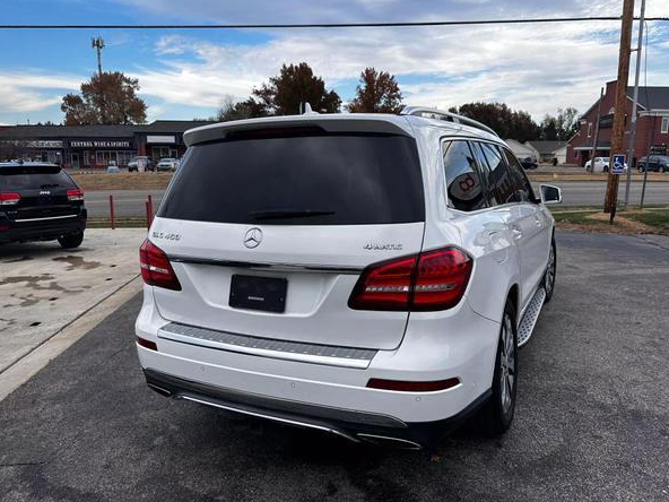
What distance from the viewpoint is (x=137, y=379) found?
4207mm

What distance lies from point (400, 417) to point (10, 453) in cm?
236

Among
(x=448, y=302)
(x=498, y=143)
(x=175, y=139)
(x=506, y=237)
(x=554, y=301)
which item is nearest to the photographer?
(x=448, y=302)

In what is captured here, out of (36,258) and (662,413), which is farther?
(36,258)

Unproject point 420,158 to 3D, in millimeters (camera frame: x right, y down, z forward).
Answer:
(406, -432, 2567)

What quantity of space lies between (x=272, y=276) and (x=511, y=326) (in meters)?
1.59

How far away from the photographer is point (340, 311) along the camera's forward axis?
2.44 m

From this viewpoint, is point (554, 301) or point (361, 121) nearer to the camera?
point (361, 121)

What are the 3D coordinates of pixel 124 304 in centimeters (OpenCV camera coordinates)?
(-244, 62, 638)

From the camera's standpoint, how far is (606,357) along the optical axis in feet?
14.6

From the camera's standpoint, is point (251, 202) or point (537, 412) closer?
point (251, 202)

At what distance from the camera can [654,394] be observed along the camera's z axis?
3.76 metres

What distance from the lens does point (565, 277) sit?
7.52m

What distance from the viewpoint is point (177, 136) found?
73.2 m

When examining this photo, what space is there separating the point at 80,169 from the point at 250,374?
80085mm

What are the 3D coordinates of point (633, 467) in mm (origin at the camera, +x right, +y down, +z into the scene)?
(1580, 1144, 2869)

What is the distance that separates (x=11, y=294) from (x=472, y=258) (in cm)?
651

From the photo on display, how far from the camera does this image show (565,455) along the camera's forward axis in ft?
9.86

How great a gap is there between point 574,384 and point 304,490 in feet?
7.37

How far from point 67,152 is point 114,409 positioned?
79.9m

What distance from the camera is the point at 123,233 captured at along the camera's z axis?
42.3 feet

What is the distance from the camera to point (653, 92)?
64585 millimetres

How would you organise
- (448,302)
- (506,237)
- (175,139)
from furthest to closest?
(175,139) > (506,237) > (448,302)
